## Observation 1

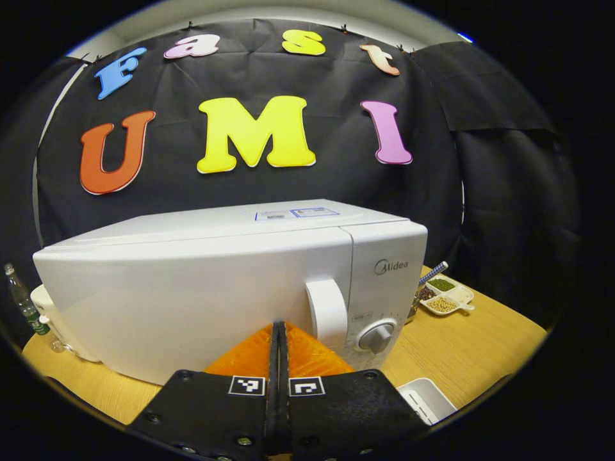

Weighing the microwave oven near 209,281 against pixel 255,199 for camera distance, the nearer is the microwave oven near 209,281.
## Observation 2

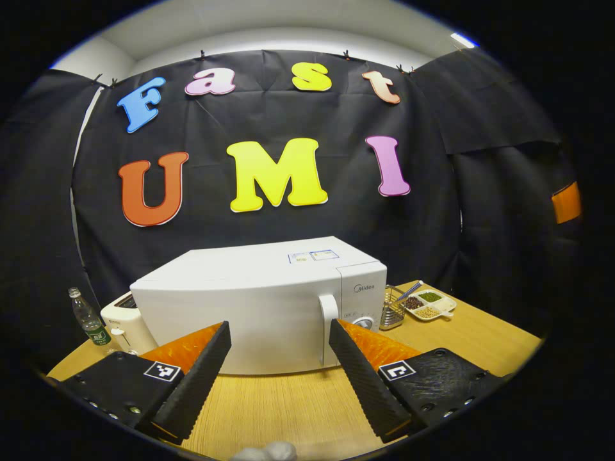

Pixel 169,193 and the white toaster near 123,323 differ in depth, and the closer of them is the white toaster near 123,323.
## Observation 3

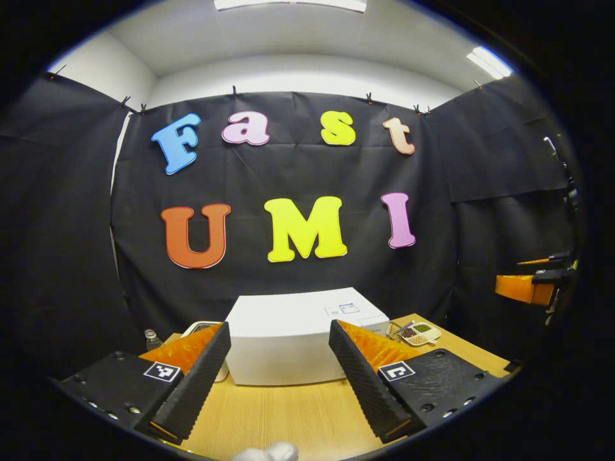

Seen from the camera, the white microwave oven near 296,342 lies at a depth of 367 millimetres.
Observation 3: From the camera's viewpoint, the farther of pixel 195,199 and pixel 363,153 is pixel 363,153.
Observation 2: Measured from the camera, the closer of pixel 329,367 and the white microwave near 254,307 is the white microwave near 254,307.
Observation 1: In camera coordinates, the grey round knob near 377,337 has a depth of 144 millimetres.
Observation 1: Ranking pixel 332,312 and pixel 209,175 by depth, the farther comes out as pixel 209,175.
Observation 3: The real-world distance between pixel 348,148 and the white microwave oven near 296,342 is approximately 904 millimetres.
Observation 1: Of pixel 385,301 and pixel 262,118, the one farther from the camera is pixel 262,118.
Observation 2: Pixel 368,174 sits 723 millimetres from the camera.
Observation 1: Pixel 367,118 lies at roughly 578 millimetres from the camera.
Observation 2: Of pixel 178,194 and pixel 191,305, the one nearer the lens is pixel 191,305.
